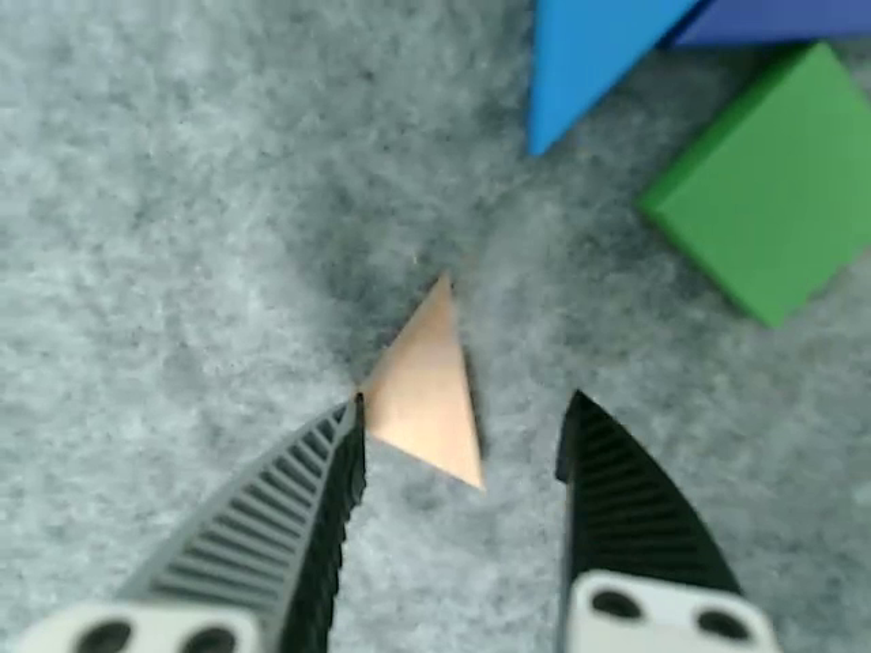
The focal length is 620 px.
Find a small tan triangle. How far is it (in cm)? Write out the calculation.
Position in the image: (425, 389)
Endpoints: (363, 397), (467, 380)
Apparent size = sqrt((467 - 363)^2 + (397 - 380)^2) = 105 px
Real size: about 2.1 cm
Distance = focal length * real size / apparent size = 620 * 2.1 / 105 = 12.4 cm
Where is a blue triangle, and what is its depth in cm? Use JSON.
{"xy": [599, 55], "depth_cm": 9.3}
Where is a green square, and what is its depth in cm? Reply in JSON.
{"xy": [769, 185], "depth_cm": 10.2}
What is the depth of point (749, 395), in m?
0.130
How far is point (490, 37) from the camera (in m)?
0.100
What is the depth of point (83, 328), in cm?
11.6
